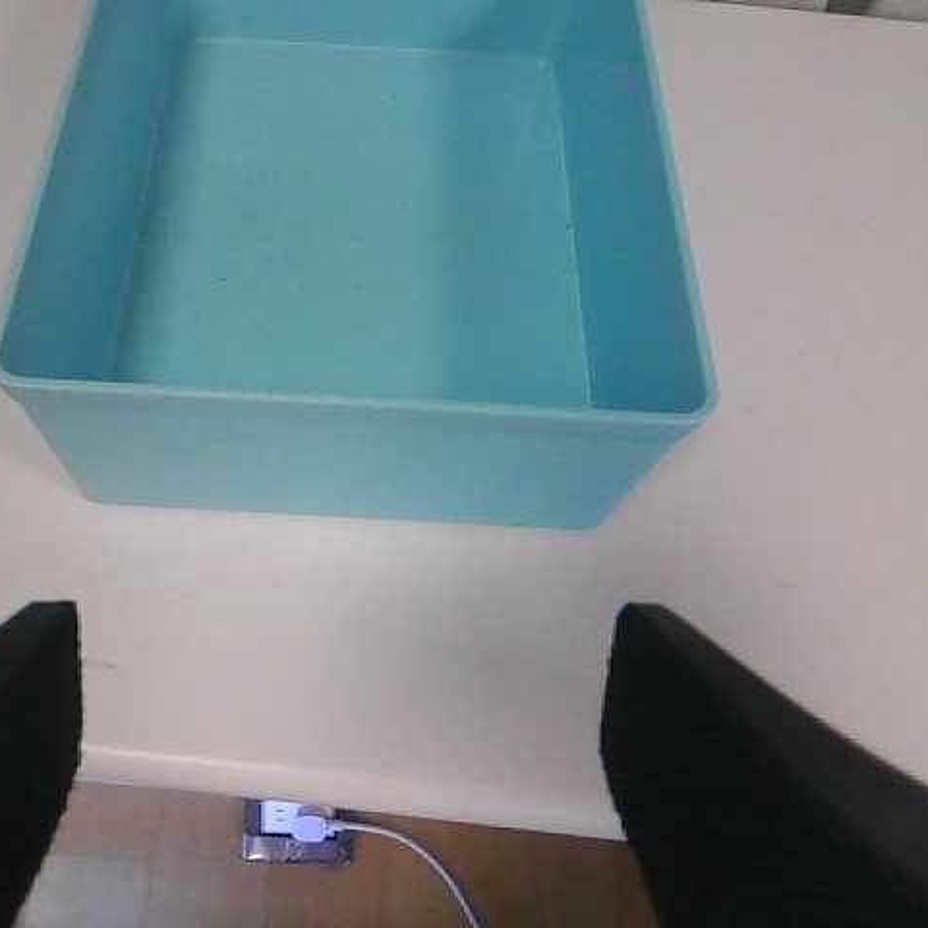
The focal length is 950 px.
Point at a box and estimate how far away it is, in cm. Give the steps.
Pixel: (350, 455)
Edge pixels: (20, 263), (689, 263)
Size in pixels = 689 - 20 = 669 px
True size ≈ 23.9 cm
Depth = focal length · true size / size in pixels = 950 · 23.9 / 669 = 33.9 cm
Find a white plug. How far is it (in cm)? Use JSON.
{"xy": [302, 830], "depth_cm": 105.5}
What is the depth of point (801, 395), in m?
0.445
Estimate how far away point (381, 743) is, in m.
0.356
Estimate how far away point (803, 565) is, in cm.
40.3
